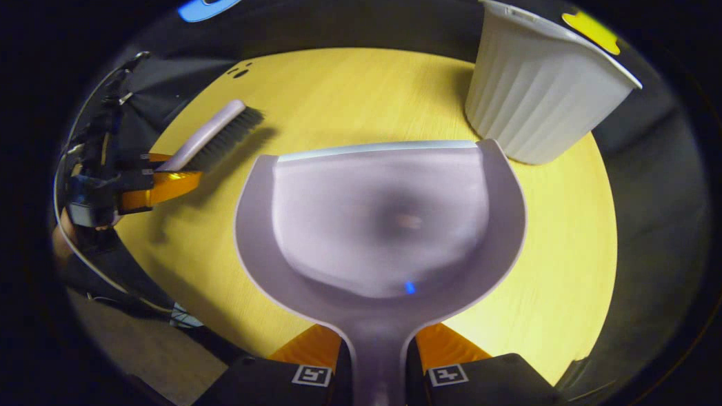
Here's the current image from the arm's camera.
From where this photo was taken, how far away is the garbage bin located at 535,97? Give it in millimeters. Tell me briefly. The garbage bin located at 535,97 sits 133 millimeters from the camera.
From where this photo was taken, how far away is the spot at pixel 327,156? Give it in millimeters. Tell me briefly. The spot at pixel 327,156 sits 180 millimeters from the camera.
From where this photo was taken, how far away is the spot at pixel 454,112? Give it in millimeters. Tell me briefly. The spot at pixel 454,112 sits 265 millimeters from the camera.
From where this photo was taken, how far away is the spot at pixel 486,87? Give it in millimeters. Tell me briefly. The spot at pixel 486,87 sits 181 millimeters from the camera.
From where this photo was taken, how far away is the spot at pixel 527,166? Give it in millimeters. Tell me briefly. The spot at pixel 527,166 sits 220 millimeters from the camera.
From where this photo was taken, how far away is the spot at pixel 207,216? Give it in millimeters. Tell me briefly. The spot at pixel 207,216 sits 245 millimeters from the camera.
